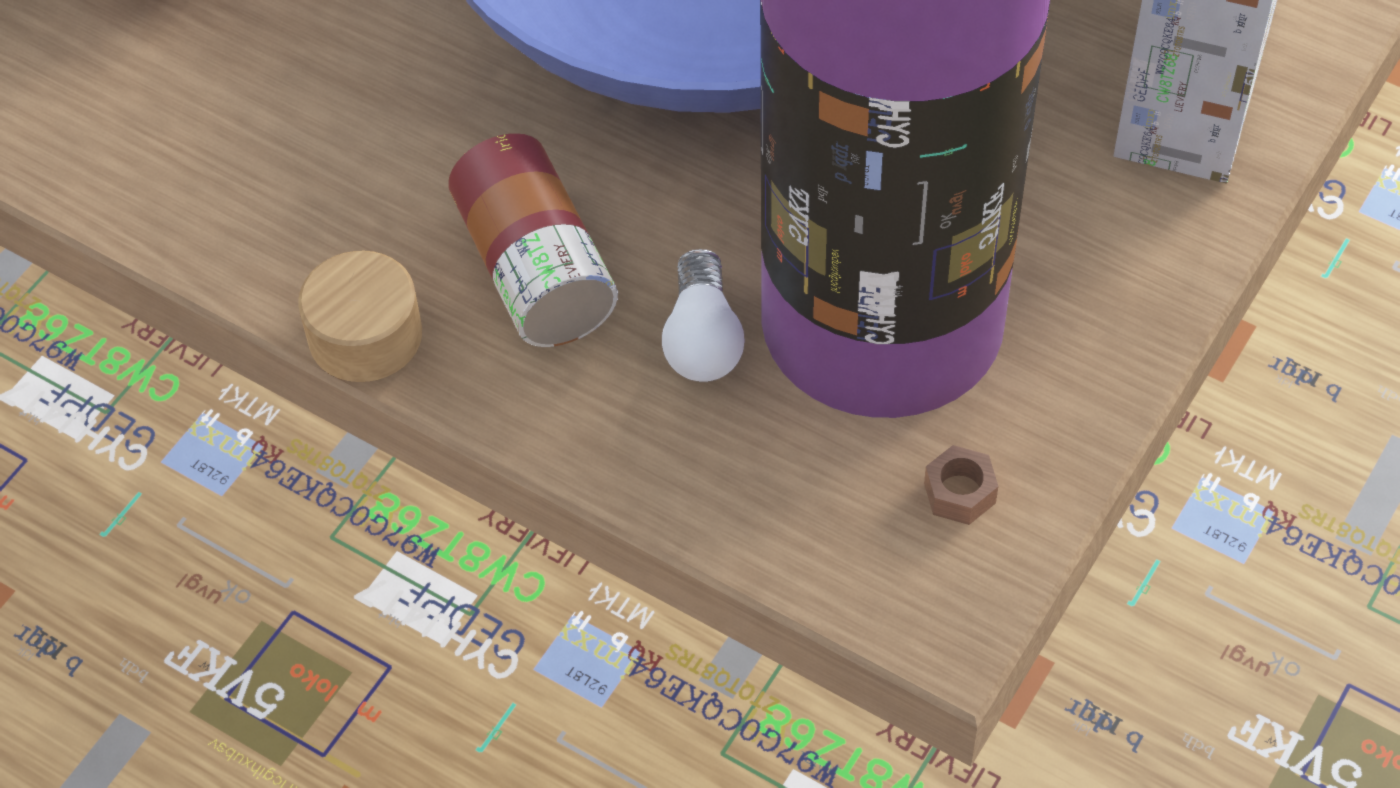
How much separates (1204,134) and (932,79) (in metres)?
0.190

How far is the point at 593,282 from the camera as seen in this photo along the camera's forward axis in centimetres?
76.6

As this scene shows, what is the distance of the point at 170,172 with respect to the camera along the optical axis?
827 millimetres

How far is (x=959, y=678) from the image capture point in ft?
2.365

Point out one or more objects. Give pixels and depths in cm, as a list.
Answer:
- battery [532,240]: 76.8 cm
- nut [965,467]: 75.3 cm

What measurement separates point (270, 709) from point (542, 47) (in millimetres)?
719

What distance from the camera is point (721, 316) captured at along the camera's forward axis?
76.2cm

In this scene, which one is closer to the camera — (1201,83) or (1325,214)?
(1201,83)

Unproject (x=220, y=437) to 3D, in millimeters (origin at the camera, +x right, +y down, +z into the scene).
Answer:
(-288, 26, 1519)

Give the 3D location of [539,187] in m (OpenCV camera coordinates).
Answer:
(-0.050, -0.064, 0.781)

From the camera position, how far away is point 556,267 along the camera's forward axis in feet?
2.501

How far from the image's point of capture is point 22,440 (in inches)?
59.88

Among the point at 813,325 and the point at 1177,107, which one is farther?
the point at 1177,107

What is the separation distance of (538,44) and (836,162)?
6.02 inches

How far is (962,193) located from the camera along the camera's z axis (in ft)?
2.235

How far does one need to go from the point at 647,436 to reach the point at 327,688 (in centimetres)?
70.3

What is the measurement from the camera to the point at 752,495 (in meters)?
0.755

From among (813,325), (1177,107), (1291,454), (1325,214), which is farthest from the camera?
(1325,214)
